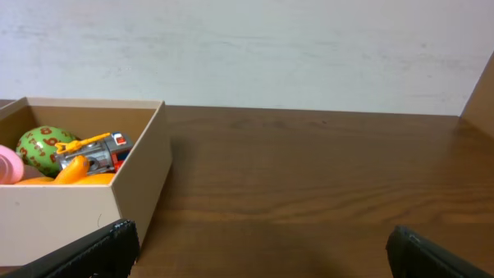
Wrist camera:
Prompt: Distance from the jaw tips to the yellow toy at pixel (74, 175) along the approach axis in meters? Format: JSON
Response: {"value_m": 0.167}

Prompt: How far away along the pointing direction is the green ball from the gripper fingertips in meters? Format: JSON
Response: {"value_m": 0.221}

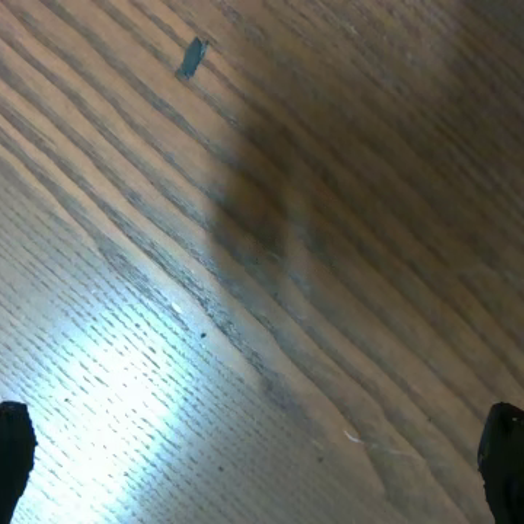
Prompt: Distance from the jaw tips to the small dark fleck at pixel (197, 48) along the approach axis in meters? Format: JSON
Response: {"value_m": 0.109}

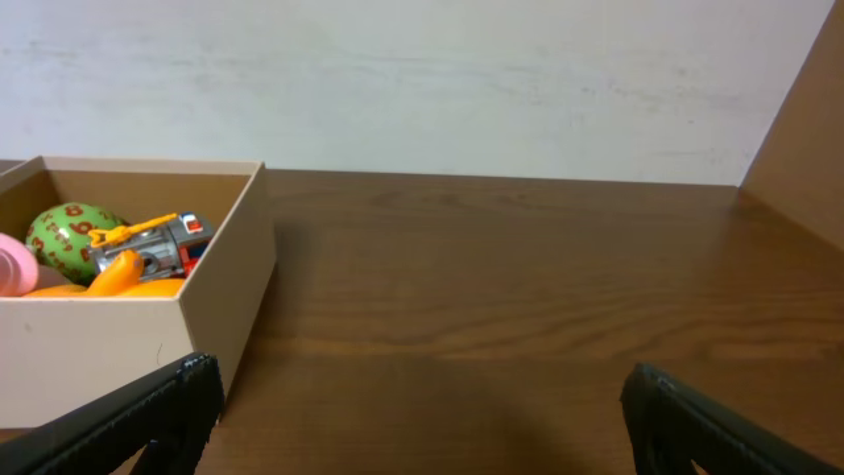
Prompt: Distance from the jaw tips to the yellow toy at pixel (119, 281) along the approach axis in meters? Format: JSON
Response: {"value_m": 0.168}

